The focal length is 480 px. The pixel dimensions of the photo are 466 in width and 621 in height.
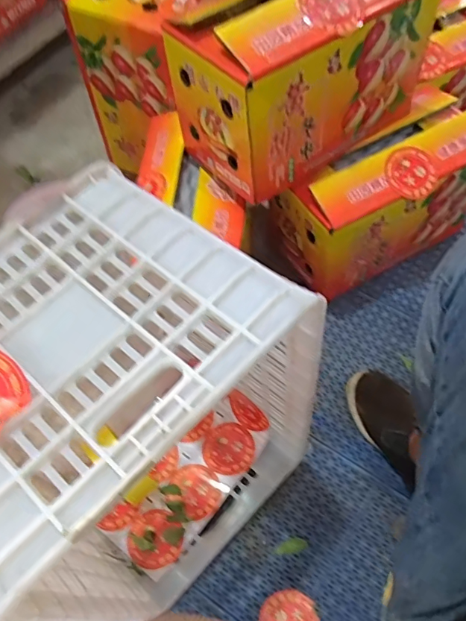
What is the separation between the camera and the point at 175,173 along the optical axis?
847mm

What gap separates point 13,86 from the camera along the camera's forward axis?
1.356 m

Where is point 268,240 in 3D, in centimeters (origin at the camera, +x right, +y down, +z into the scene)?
(7.3, -13.5, 100.6)

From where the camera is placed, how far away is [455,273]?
0.461 metres

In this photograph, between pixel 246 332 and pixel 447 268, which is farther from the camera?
pixel 447 268

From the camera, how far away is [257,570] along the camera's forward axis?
696 mm

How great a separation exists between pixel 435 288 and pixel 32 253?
400 millimetres

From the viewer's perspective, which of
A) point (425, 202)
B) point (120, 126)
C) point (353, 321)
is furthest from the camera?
point (120, 126)

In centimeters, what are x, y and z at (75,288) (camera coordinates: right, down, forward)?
(-14.0, -1.7, 43.2)

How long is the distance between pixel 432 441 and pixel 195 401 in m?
0.241

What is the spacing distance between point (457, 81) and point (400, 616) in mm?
977

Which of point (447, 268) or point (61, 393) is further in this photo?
point (447, 268)

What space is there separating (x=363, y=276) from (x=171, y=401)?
2.119 ft

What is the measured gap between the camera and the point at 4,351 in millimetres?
398

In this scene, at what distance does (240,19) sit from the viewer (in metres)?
0.661

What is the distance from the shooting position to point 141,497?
29.26 inches

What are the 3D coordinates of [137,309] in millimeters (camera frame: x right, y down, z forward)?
(-83, 2, 418)

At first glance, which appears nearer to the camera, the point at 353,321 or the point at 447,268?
the point at 447,268

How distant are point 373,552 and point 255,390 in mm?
325

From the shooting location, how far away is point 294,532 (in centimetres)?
72.2

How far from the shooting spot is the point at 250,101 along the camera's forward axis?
64.2 cm

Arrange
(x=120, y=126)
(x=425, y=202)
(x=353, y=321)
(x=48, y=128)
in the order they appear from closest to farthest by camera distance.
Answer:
1. (x=425, y=202)
2. (x=353, y=321)
3. (x=120, y=126)
4. (x=48, y=128)

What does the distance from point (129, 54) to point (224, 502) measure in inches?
30.21
